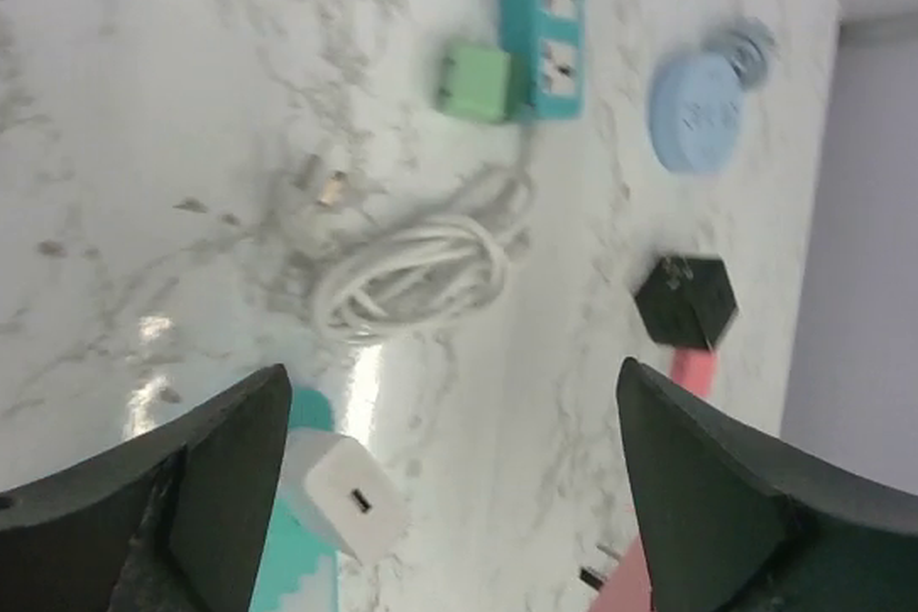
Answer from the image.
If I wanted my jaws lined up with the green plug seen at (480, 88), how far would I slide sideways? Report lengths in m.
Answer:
0.015 metres to the right
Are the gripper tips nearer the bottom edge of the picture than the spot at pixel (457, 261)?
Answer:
yes
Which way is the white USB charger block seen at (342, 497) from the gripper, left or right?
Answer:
left
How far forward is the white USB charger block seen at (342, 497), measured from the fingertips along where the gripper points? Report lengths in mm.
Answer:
about 33 millimetres
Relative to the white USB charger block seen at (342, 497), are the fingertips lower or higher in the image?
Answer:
higher
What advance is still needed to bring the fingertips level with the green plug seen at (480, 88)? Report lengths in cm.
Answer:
about 26.2 centimetres
